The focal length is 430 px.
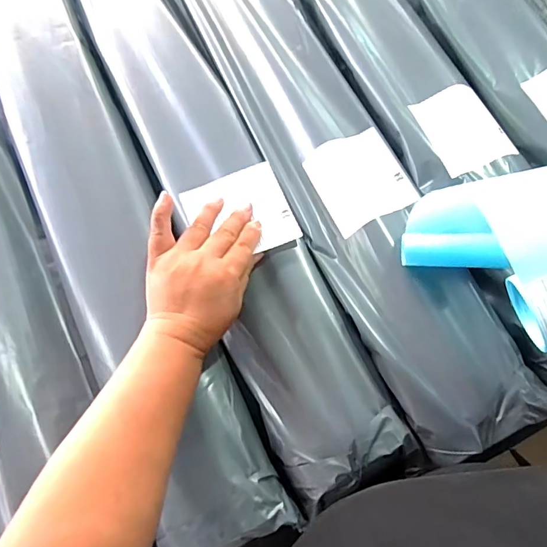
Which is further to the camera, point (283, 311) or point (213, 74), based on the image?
point (213, 74)

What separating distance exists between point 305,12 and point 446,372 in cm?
46.0

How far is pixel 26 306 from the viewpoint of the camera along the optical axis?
51.8 centimetres

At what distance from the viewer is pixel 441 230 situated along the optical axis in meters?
0.386

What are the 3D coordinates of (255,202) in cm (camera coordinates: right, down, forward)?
(-1.3, -7.4, 46.1)

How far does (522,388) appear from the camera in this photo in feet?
1.196

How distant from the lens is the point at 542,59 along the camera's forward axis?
0.450 meters

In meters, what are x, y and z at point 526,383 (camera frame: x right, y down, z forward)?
(0.238, 0.104, 0.365)

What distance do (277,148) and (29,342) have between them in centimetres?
32.5

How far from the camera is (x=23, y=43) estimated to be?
0.594 m

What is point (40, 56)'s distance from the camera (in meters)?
0.581

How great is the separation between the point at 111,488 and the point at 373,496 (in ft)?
0.584

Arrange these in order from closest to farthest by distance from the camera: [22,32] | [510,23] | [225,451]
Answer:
1. [225,451]
2. [510,23]
3. [22,32]

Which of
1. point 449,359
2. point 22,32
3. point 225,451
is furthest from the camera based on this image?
point 22,32

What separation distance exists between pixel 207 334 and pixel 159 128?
0.258 meters

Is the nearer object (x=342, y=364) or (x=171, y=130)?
(x=342, y=364)

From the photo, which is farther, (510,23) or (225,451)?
(510,23)

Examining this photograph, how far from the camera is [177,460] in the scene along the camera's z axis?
433 millimetres

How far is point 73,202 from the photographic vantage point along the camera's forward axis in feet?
1.706

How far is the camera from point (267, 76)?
1.655ft

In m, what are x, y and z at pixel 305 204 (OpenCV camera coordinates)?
(0.038, -0.073, 0.462)

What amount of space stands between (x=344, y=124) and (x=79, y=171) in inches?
11.64

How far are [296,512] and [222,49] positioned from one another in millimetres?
517
